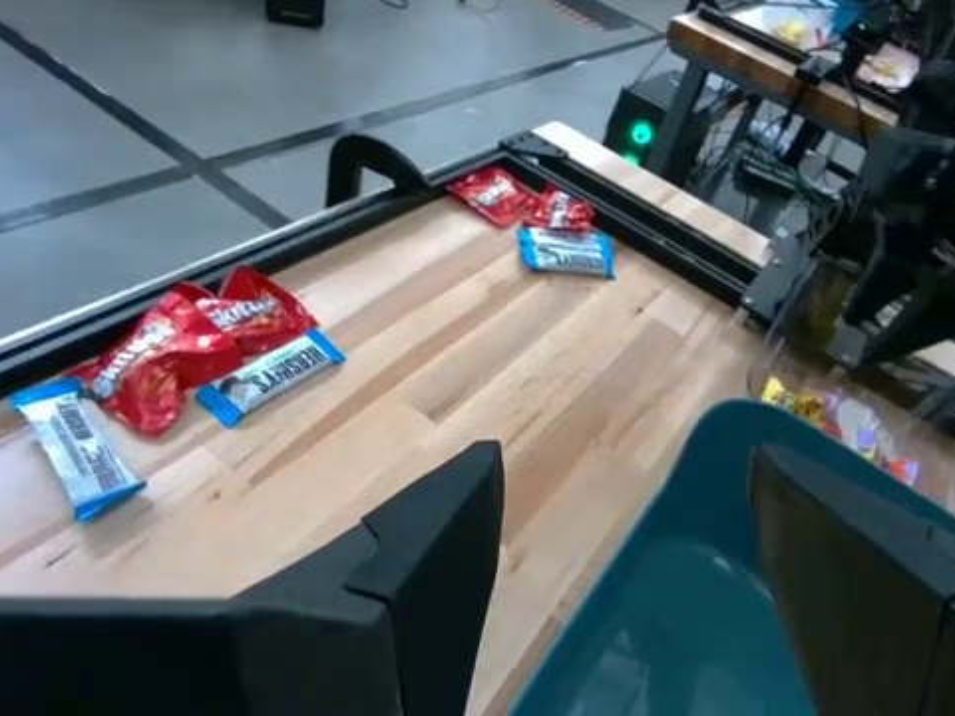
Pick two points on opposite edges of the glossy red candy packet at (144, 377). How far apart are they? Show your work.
Real size ~ 7.8 cm
Endpoints: (106, 411), (209, 321)
Apparent size = sqrt((209 - 106)**2 + (411 - 321)**2) = 137 px
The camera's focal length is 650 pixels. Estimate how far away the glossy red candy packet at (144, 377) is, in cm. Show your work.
Distance = focal length * real size / apparent size = 650 * 7.8 / 137 = 37.0 cm
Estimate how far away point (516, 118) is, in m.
3.03
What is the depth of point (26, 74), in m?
2.13
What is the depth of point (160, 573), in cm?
32.4
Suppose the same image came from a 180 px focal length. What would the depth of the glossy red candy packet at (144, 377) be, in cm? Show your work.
Distance = focal length * real size / apparent size = 180 * 7.8 / 137 = 10.2 cm
